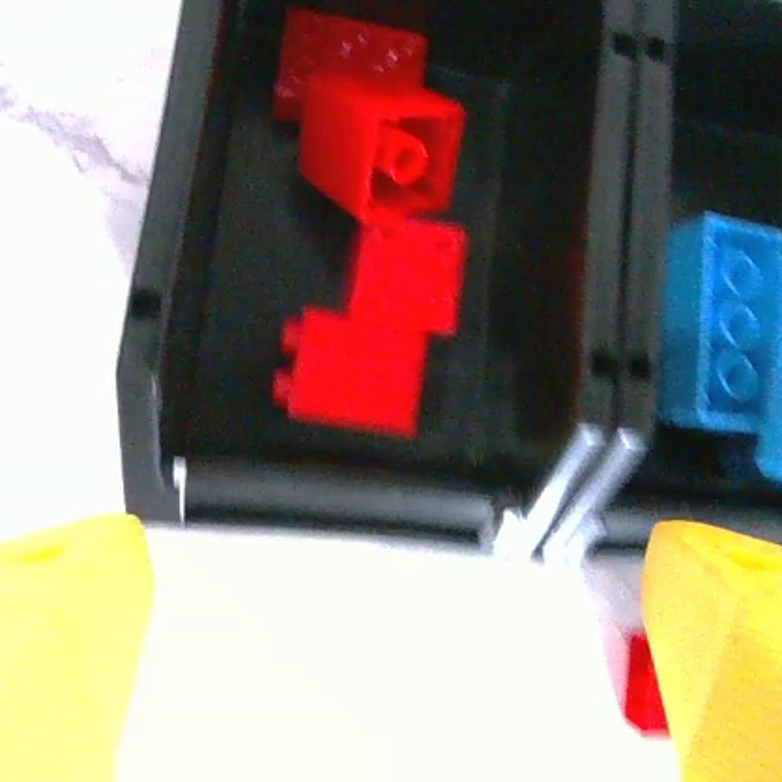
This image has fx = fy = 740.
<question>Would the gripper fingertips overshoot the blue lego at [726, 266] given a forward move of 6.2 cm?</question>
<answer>Nope.</answer>
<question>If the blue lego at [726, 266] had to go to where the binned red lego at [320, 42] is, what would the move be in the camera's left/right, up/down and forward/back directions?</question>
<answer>12.9 cm to the left, 7.5 cm up, 1.0 cm forward.</answer>
